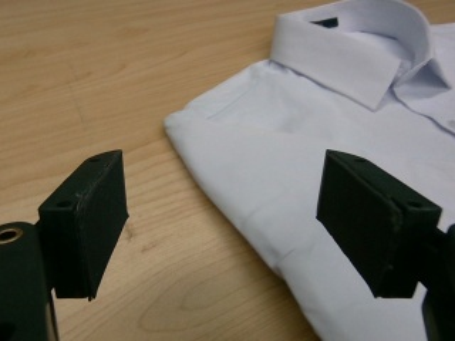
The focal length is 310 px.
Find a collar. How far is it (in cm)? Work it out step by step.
Pixel: (353, 67)
Opposite edges: (293, 69), (429, 39)
Span in pixels = √((429 - 293)² + (69 - 39)²) = 139 px
True span ≈ 12.1 cm
Distance = focal length · true span / span in pixels = 310 · 12.1 / 139 = 27.0 cm
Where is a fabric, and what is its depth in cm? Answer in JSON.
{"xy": [373, 88], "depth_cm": 25.1}
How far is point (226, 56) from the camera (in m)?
0.310
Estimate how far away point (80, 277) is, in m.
0.075
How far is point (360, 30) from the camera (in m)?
0.338
